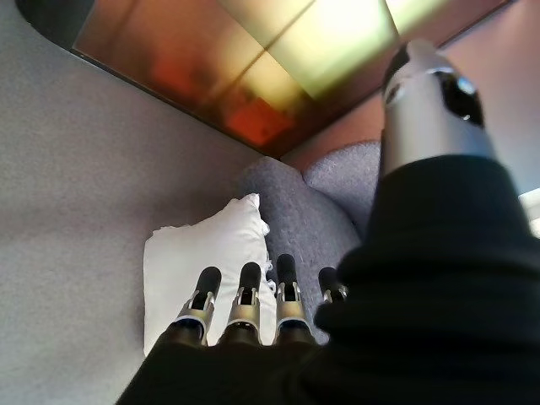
From the camera's viewpoint, the farther of pixel x=139, y=69 and pixel x=5, y=295 is pixel x=139, y=69.
The depth at pixel x=85, y=20 is 75.8 cm.
Of the two, pixel x=125, y=121 and pixel x=311, y=110, the farther is pixel x=311, y=110.
Seen from the camera, pixel x=127, y=176 lies at a depth of 76.6 cm.
A straight line from pixel x=85, y=20 to pixel x=311, y=110 would be 94.4 cm long.
